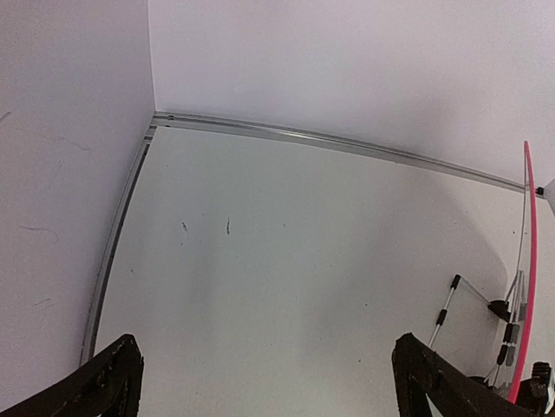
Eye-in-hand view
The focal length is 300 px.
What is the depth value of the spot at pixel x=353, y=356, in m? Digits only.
0.345
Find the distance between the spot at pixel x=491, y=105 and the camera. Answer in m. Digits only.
0.485
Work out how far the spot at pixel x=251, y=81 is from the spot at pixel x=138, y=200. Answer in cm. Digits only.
28.7
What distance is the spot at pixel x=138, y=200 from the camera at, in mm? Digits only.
419
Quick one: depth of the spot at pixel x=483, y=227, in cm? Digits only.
51.9
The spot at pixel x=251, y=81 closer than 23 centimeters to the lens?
No
